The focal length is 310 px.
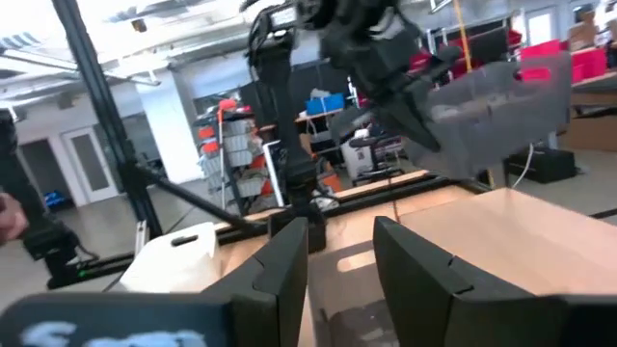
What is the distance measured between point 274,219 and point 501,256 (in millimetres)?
431

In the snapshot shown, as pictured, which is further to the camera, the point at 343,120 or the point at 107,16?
the point at 107,16

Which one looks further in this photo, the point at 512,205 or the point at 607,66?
the point at 607,66

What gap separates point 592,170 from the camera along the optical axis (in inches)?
93.92

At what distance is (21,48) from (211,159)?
257.8cm

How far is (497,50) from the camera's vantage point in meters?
3.18

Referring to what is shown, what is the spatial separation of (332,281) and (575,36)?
360.3 cm

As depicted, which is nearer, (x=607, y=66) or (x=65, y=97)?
(x=607, y=66)

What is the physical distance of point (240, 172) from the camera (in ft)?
8.41

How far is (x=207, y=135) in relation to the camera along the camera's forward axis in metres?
2.43

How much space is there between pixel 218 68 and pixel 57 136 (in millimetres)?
2630

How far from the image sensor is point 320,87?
3.77 metres

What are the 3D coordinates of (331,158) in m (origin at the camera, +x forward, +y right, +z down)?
(3.725, 0.260, -0.194)

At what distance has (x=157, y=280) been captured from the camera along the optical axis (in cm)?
46.9

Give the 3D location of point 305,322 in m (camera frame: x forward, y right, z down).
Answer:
(0.385, -0.005, 0.184)

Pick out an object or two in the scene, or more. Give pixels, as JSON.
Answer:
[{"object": "dark grey solid basket", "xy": [501, 106]}]

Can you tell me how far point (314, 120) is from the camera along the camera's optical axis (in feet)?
12.12

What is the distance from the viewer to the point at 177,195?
67.3 cm
